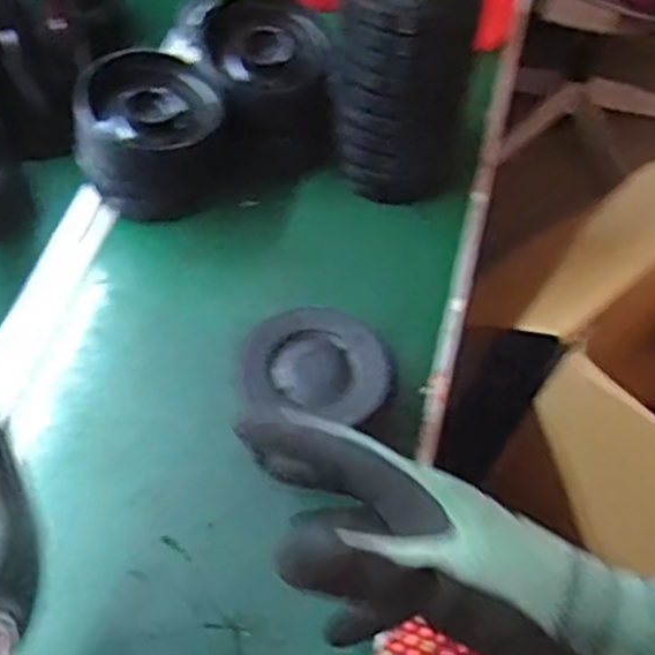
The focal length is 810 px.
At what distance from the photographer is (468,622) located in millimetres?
295

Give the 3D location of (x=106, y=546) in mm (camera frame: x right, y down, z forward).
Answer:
(-163, 162, 588)

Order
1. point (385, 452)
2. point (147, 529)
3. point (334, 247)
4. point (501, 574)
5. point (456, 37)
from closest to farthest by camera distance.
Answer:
point (501, 574), point (385, 452), point (147, 529), point (456, 37), point (334, 247)

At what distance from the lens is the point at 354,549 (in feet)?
0.939

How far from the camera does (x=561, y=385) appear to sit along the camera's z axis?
0.751 meters

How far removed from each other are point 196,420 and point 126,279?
161 mm

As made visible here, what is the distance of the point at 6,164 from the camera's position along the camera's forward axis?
0.734 metres

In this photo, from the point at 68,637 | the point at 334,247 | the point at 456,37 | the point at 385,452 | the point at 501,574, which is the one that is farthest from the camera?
the point at 334,247

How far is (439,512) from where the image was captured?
325 millimetres

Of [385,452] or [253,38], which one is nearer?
[385,452]

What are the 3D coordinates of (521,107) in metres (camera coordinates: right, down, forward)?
(0.463, -0.527, 1.993)

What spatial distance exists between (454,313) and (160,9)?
590 millimetres

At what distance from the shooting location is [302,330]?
62.4 cm

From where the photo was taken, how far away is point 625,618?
299 millimetres

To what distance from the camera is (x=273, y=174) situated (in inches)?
31.58

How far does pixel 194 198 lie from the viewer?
78.1 cm

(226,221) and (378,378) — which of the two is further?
(226,221)

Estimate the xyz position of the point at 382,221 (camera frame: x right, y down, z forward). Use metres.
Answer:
(0.051, -0.099, 0.771)

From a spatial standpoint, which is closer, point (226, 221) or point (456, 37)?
point (456, 37)

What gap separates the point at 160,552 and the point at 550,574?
0.360m

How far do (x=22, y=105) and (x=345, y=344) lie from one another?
15.66 inches

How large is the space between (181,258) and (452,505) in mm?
480

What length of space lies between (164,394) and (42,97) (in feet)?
1.100
